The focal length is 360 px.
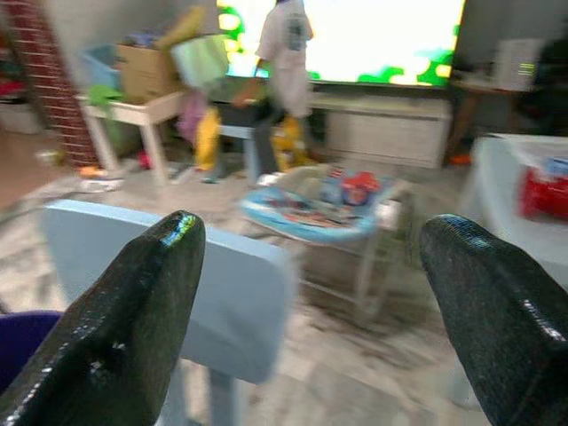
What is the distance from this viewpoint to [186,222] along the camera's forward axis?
0.089 metres

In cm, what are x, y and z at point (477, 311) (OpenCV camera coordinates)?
(4.0, 2.1, 7.5)

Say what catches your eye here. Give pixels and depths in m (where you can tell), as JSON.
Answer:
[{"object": "bright screen", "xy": [346, 40]}, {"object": "baby bouncer", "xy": [328, 200], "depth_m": 1.303}]

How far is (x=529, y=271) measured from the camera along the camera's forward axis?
0.067 metres

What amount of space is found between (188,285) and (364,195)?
1224mm

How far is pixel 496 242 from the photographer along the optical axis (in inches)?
3.07

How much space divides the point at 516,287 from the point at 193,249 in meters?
0.069

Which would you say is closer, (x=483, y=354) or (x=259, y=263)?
(x=483, y=354)

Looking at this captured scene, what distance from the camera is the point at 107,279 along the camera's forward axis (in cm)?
6.7

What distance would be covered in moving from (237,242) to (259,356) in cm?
12.9

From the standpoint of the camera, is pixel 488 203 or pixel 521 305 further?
pixel 488 203

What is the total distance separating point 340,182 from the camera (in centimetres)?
132.3

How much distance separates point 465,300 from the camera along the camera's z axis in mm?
79

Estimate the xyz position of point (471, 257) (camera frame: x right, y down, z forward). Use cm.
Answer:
(3.9, 1.0, 7.6)

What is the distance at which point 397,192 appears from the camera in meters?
1.095

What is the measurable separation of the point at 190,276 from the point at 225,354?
0.354 metres

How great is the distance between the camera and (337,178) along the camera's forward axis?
1.336m

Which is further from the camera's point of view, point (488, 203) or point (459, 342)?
point (488, 203)
